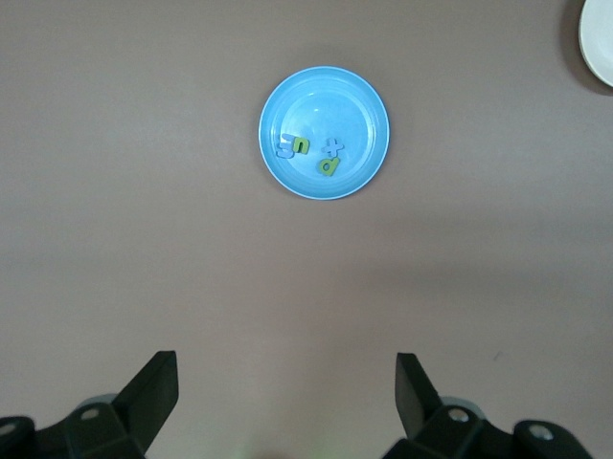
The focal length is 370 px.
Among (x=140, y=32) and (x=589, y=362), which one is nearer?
(x=140, y=32)

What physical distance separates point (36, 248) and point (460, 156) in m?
0.722

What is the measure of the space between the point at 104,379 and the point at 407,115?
2.285ft

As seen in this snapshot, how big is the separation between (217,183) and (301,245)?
170 millimetres

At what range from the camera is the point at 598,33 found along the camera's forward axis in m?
0.533

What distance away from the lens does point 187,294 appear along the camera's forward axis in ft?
2.088

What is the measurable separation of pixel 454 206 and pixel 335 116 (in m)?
0.240

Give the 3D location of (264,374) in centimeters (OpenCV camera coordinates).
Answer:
(-7.9, 25.0, 65.7)

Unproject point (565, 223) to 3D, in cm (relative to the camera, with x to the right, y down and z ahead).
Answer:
(42.0, -1.7, 60.3)

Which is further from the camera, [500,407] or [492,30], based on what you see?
[500,407]

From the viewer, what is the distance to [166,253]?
0.626 metres

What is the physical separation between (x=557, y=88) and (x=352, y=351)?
1.758 ft

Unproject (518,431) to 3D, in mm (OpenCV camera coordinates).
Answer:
(55, 52, 96)

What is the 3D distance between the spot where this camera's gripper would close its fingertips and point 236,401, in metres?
0.572

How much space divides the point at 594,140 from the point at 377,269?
1.302 ft

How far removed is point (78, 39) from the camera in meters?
0.572

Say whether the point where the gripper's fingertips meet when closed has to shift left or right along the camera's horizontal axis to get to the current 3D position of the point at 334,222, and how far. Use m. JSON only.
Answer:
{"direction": "right", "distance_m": 0.052}

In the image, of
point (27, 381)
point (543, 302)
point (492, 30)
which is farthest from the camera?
point (27, 381)

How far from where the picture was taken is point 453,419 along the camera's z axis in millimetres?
102

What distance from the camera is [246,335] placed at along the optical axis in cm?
64.6

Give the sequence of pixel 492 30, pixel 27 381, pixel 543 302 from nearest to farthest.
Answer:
pixel 492 30
pixel 543 302
pixel 27 381

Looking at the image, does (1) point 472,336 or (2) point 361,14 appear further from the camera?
(1) point 472,336

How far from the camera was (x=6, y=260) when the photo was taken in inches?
24.91

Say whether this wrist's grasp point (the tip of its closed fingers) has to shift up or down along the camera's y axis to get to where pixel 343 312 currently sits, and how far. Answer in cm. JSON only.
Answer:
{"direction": "down", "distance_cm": 7.2}

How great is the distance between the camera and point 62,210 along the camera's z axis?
61.7cm

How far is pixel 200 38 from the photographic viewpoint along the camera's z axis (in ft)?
1.865

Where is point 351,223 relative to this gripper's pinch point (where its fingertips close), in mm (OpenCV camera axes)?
(80, -79, 446)
